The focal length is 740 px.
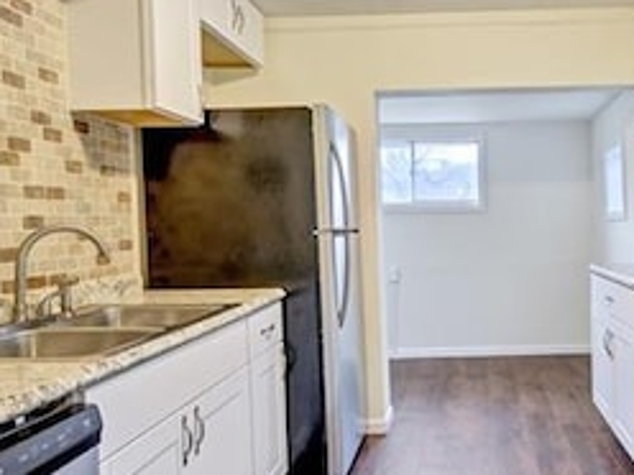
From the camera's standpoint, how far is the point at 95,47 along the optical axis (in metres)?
2.72

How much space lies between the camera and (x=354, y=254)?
12.2ft

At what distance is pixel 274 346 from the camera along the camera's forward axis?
313 centimetres

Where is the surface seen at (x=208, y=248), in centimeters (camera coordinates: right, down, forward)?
(-43, 5, 328)

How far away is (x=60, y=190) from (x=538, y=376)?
3764 millimetres

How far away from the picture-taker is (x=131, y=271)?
321cm

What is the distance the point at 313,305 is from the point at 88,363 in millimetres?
1644

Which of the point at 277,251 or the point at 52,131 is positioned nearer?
the point at 52,131

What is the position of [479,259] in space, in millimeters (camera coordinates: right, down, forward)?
(1435, 188, 6289)

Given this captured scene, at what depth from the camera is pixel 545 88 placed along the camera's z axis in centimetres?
385

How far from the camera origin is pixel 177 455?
7.05 feet

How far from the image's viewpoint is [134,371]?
188 cm

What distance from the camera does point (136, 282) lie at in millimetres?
3231

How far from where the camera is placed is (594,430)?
3.83 metres

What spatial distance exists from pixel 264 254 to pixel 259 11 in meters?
1.42

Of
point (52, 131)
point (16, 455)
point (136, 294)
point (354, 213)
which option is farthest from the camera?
point (354, 213)

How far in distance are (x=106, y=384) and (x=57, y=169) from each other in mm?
1184

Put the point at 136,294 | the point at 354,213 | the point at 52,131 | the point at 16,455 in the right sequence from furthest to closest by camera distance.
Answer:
the point at 354,213, the point at 136,294, the point at 52,131, the point at 16,455

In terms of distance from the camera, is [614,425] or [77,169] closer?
[77,169]

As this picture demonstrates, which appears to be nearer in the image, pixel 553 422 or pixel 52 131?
pixel 52 131

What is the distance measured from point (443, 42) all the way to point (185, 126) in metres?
1.52

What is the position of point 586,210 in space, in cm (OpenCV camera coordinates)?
(236, -24, 611)

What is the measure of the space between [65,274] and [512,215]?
14.2 ft
